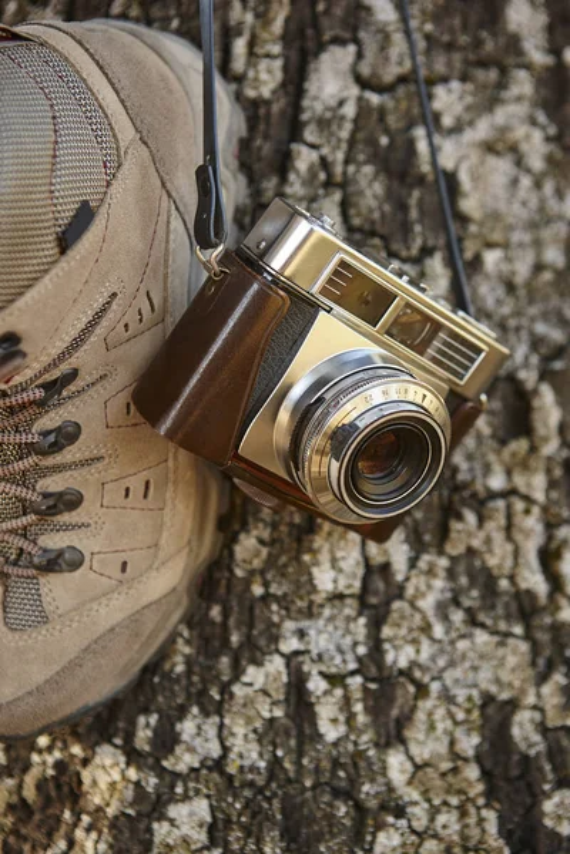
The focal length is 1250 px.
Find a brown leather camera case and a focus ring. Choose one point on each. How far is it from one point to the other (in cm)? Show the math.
Brown leather camera case: at (228, 377), depth: about 47.7 cm
Focus ring: at (337, 403), depth: about 46.9 cm
Gap in the image plane: about 4.2 cm
Depth gap = 47.7 - 46.9 = 0.8 cm
Straight-line distance = sqrt(gap in the image plane^2 + depth gap^2) = sqrt(4.2^2 + 0.8^2) = 4.3 cm
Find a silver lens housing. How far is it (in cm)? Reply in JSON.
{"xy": [352, 431], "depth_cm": 46.4}
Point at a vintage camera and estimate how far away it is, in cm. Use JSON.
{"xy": [319, 375], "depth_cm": 48.2}
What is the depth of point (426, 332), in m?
0.50
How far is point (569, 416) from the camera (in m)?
0.56
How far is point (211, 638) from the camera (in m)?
0.54
